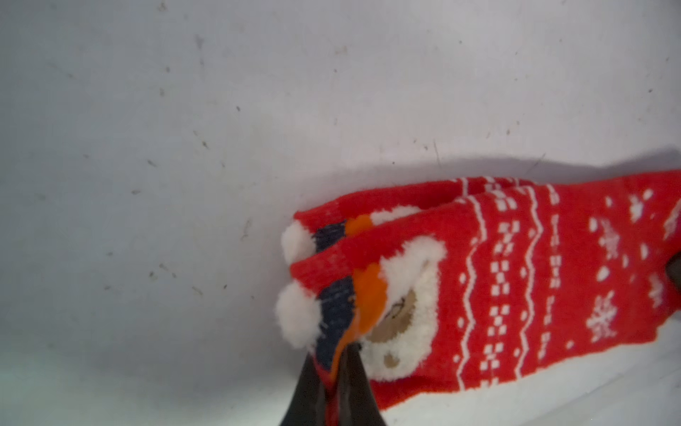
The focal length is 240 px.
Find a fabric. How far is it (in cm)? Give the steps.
Location: (481, 278)
Opposite edges: (477, 177), (508, 380)
Apparent span = √((508 - 477)² + (380 - 177)²) = 205 px
Actual span ≈ 8.4 cm
Depth = focal length × actual span / apparent span = 240 × 8.4 / 205 = 9.8 cm
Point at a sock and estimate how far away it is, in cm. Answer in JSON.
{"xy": [365, 209], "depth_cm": 8.4}
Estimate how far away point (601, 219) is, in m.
0.102
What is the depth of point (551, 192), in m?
0.095
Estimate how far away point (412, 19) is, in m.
0.088
